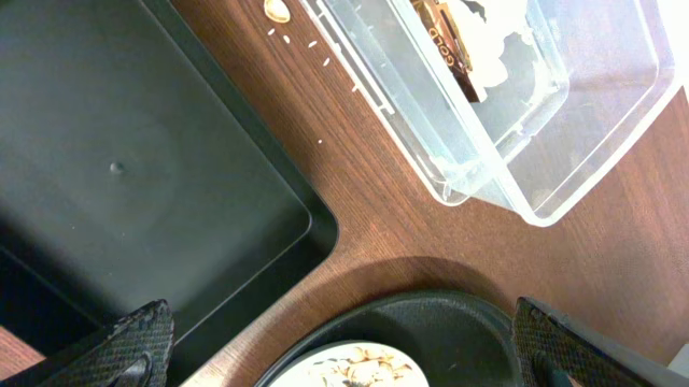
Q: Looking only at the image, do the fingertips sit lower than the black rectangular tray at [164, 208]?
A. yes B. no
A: A
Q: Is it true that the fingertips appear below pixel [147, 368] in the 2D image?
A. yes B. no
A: B
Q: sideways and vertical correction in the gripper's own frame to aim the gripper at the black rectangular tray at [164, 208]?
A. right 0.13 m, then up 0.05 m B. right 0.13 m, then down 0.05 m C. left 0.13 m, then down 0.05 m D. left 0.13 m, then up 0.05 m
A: C
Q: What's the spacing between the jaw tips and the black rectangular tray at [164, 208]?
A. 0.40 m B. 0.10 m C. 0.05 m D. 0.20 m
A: D
